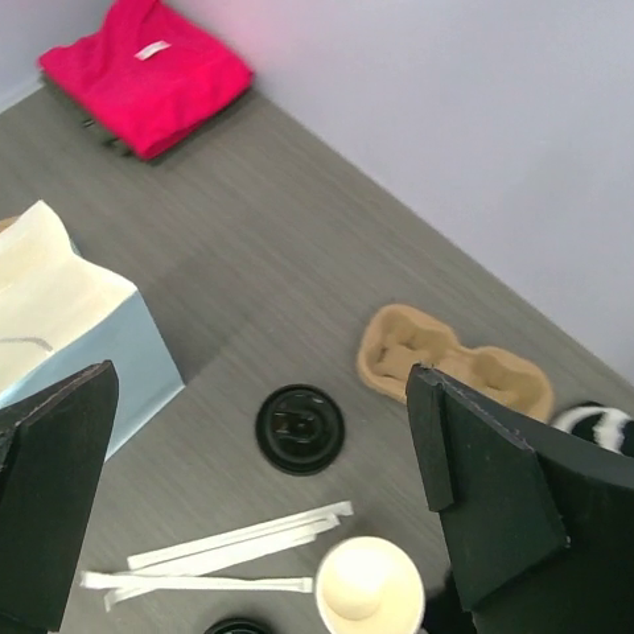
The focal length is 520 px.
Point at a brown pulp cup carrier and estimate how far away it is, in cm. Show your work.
Location: (400, 337)
Edges: (364, 335), (546, 419)
Size in the image = √((546 - 364)² + (419 - 335)²) = 200 px
Actual size ≈ 21.5 cm
Distance = focal length × actual size / size in the image = 520 × 21.5 / 200 = 55.9 cm
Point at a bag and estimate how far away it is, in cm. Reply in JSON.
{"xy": [152, 75], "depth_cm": 72.4}
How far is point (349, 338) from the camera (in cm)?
63.9
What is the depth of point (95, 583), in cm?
51.7
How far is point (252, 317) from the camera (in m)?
0.646
